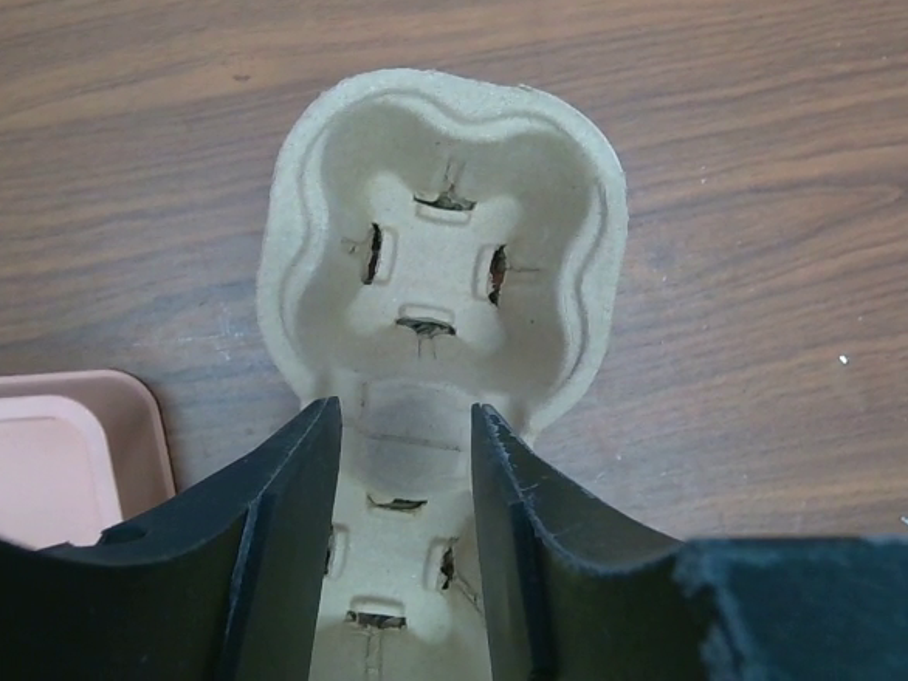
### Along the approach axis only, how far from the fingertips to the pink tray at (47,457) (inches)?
About 1.2 inches

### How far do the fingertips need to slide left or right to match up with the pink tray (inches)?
5.4 inches left

